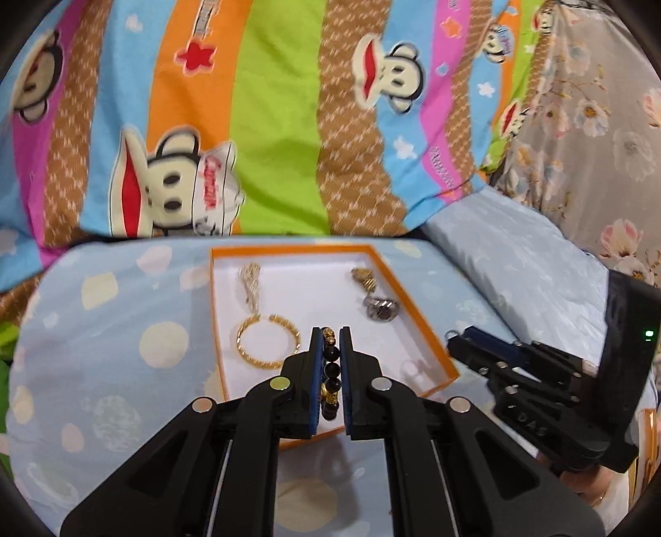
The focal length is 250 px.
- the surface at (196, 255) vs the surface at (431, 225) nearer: the surface at (196, 255)
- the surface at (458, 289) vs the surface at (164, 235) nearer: the surface at (164, 235)
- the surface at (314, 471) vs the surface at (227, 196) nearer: the surface at (314, 471)
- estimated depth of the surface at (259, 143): 34.3 centimetres
